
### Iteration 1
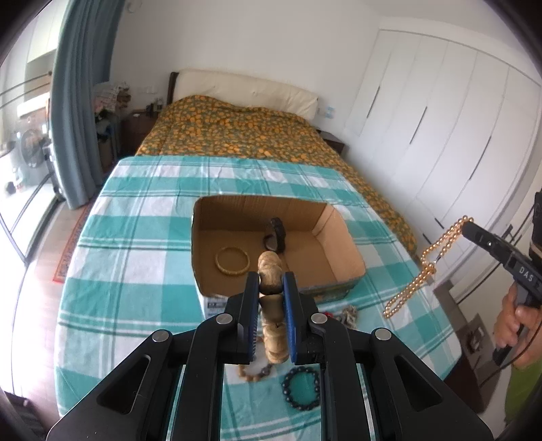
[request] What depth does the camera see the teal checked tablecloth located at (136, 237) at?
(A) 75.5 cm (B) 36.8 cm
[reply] (B) 36.8 cm
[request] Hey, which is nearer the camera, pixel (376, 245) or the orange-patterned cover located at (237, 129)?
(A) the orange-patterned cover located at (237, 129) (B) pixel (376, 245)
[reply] (B) pixel (376, 245)
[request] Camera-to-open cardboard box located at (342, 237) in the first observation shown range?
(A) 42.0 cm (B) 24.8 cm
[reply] (A) 42.0 cm

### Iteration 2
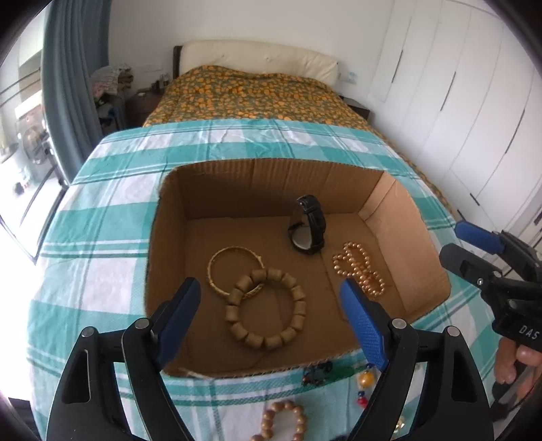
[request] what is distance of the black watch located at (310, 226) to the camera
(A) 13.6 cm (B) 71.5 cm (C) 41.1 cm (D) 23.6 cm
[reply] (D) 23.6 cm
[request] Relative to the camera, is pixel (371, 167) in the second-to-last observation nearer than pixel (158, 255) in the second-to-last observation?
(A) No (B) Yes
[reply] (A) No
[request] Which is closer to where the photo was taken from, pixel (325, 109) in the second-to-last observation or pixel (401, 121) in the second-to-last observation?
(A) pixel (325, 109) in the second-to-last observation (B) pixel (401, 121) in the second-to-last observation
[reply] (B) pixel (401, 121) in the second-to-last observation

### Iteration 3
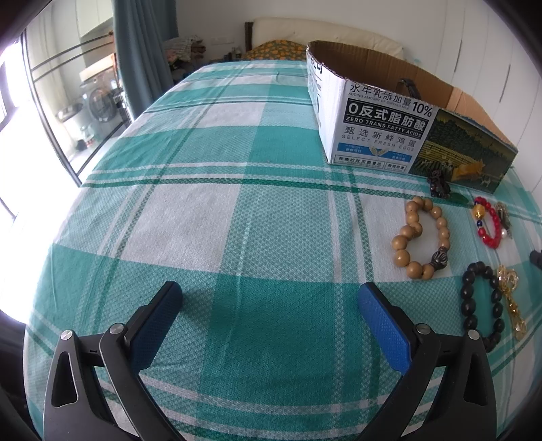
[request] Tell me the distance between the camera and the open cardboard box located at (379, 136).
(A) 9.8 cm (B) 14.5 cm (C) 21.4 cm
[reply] (B) 14.5 cm
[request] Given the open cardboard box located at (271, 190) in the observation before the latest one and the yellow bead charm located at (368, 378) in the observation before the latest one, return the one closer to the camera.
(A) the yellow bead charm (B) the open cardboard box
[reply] (A) the yellow bead charm
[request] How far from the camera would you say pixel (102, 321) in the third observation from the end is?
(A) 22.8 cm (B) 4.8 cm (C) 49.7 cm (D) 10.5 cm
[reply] (A) 22.8 cm
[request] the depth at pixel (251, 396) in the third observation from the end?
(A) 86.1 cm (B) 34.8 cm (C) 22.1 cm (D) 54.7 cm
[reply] (C) 22.1 cm
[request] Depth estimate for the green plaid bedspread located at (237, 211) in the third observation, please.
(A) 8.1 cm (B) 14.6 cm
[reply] (B) 14.6 cm
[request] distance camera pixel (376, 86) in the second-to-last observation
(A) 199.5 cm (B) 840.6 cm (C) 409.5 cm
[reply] (A) 199.5 cm
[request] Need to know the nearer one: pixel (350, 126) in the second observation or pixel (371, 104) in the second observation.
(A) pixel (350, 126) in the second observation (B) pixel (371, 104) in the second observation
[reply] (A) pixel (350, 126) in the second observation
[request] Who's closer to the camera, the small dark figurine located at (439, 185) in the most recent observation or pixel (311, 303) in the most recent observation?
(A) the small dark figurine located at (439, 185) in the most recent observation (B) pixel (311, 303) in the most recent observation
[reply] (B) pixel (311, 303) in the most recent observation
